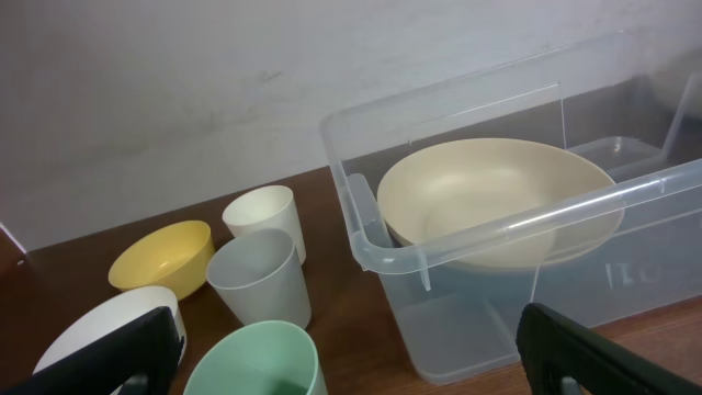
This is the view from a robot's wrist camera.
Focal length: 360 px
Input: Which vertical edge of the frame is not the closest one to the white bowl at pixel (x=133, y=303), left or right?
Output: Right.
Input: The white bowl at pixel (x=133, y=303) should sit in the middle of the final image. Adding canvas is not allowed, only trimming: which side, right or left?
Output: Right.
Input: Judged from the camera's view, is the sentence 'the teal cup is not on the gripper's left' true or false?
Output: False.
